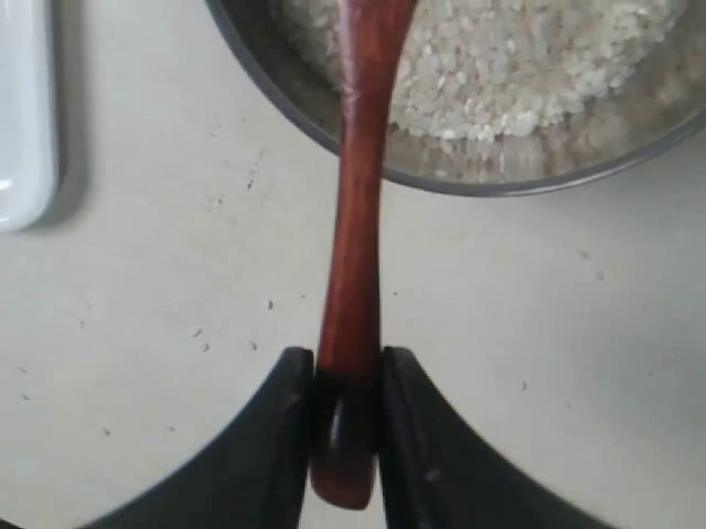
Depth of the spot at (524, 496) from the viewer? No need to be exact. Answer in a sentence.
In this image, the depth of the spot at (524, 496) is roughly 7 centimetres.

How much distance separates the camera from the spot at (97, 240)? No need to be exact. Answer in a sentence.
By my estimate, the spot at (97, 240) is 23 centimetres from the camera.

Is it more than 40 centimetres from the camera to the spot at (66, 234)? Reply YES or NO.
NO

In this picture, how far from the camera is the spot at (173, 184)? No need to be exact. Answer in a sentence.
The spot at (173, 184) is at a depth of 21 centimetres.

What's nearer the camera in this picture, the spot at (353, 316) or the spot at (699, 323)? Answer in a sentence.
Comparing the spot at (353, 316) with the spot at (699, 323), the nearer to the camera is the spot at (353, 316).

